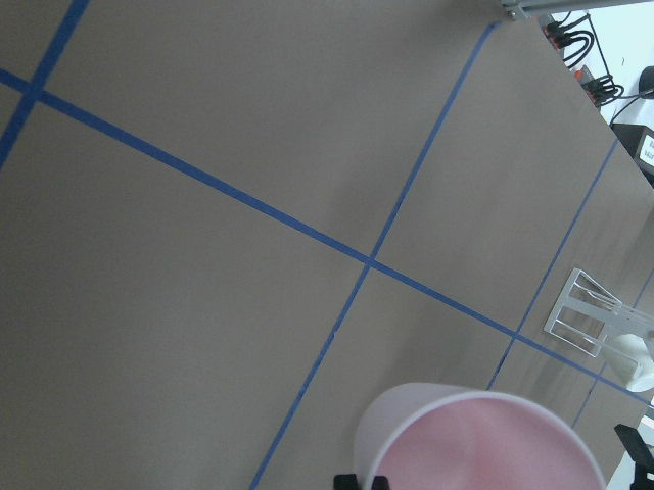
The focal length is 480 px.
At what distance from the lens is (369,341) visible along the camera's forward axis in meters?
0.65

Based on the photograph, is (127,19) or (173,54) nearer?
(127,19)

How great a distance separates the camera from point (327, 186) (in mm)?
540

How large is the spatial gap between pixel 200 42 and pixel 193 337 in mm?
290

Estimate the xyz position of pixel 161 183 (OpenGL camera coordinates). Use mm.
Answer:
(-153, 60, -440)

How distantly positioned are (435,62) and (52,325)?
50.1 cm

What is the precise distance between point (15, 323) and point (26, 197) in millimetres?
110

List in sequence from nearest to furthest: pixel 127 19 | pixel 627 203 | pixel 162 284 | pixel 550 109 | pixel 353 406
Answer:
pixel 127 19, pixel 162 284, pixel 353 406, pixel 550 109, pixel 627 203

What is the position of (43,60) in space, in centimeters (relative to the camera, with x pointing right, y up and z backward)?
(-22.0, 14.5, -36.7)

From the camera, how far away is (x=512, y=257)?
30.41 inches

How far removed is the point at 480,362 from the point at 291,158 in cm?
51.4

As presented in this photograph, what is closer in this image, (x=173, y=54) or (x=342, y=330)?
(x=173, y=54)

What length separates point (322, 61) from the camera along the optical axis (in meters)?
0.49

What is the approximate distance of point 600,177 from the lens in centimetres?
85.1

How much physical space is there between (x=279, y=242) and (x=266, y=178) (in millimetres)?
74

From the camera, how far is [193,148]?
1.469 ft

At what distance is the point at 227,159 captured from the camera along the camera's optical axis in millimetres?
468

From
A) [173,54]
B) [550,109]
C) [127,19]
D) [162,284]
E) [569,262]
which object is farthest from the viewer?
[569,262]

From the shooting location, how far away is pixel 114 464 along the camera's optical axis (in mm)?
492

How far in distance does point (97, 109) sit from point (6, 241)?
13.1cm

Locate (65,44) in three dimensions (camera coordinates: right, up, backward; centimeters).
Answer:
(-20.5, 16.0, -37.2)

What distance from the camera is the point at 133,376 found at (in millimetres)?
476
